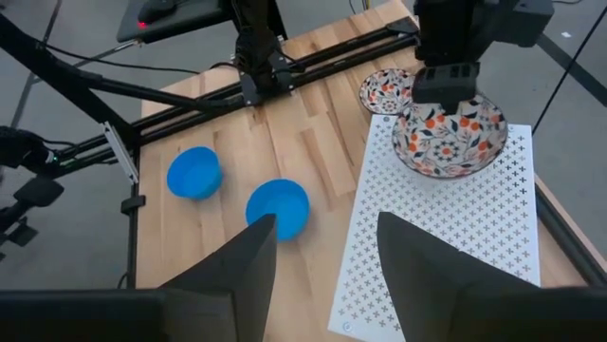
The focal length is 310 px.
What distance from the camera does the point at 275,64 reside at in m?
0.748

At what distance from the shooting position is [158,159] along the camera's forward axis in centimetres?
74.4

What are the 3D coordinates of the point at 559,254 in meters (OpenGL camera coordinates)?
(0.389, -0.121, -0.454)

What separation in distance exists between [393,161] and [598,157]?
1.521m

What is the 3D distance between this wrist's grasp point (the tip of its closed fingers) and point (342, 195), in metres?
0.481

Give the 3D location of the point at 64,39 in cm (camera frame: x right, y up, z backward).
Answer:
(-229.4, 129.6, -293.6)

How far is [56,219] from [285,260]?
2018 mm

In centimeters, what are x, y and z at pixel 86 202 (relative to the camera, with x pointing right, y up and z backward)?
(-134.2, -18.6, -190.3)

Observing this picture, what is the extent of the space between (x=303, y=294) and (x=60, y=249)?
191.2cm

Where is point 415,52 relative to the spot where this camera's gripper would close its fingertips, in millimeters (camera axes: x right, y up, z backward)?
(118, 152, -228)

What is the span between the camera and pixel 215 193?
0.656 m

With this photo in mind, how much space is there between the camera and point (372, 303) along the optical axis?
1.180 ft

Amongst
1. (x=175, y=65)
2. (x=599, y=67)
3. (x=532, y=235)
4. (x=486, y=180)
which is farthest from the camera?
(x=175, y=65)

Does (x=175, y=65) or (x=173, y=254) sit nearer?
(x=173, y=254)

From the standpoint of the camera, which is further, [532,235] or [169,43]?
[169,43]

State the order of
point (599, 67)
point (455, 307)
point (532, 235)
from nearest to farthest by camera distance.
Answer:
point (455, 307) < point (532, 235) < point (599, 67)

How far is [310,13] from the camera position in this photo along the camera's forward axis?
227.2 centimetres

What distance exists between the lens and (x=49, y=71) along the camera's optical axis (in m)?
0.563

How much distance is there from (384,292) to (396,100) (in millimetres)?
423

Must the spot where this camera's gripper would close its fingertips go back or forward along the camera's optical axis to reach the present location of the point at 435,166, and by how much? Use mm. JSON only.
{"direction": "forward", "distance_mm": 274}

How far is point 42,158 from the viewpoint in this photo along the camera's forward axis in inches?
29.85

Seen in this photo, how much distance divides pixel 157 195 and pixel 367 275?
519 millimetres

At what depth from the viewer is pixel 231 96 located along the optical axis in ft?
2.551

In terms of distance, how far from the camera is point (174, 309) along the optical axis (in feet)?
0.115

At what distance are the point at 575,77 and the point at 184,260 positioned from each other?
6.694 feet

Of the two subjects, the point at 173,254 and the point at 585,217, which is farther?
the point at 585,217

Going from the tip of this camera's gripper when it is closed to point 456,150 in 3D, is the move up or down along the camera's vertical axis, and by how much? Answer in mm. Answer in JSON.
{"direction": "up", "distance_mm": 47}
